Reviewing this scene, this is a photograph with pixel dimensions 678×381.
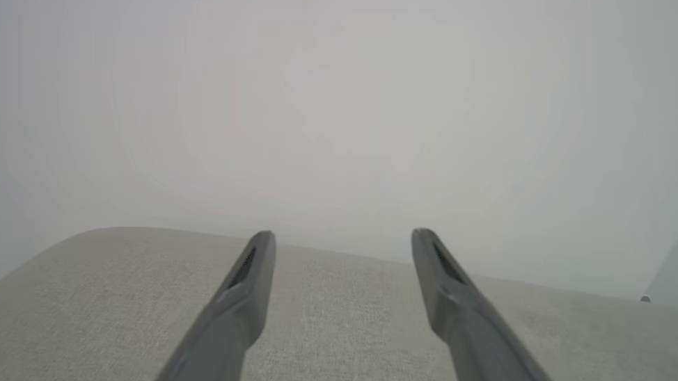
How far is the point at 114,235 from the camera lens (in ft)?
1.444

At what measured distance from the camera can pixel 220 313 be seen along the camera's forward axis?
0.072m

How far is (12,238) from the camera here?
0.616 metres

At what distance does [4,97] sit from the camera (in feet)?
1.715

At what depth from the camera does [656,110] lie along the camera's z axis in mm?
563

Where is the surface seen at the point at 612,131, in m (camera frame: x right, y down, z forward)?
(0.473, -0.102, 0.570)

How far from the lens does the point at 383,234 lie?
2.035 ft

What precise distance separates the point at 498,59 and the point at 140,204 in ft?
2.088

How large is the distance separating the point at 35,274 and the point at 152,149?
0.854ft

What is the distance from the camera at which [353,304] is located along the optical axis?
0.355 meters

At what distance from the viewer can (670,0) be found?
50.1cm

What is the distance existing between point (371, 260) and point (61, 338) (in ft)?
1.074

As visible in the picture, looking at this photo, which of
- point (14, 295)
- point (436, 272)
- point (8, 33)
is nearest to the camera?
point (436, 272)

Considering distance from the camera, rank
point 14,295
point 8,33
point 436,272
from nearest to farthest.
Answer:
1. point 436,272
2. point 14,295
3. point 8,33

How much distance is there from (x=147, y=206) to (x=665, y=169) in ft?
3.071

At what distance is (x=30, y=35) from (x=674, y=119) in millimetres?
1057

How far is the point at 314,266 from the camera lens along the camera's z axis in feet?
1.368

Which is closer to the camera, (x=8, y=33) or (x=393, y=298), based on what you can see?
(x=393, y=298)

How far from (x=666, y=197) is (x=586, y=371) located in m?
0.522

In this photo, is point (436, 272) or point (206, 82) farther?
point (206, 82)

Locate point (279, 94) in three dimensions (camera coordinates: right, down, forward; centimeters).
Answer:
(-9.2, -14.9, 52.8)

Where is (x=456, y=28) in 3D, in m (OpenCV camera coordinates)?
(0.174, -0.243, 0.501)

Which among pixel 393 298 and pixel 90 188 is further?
pixel 90 188
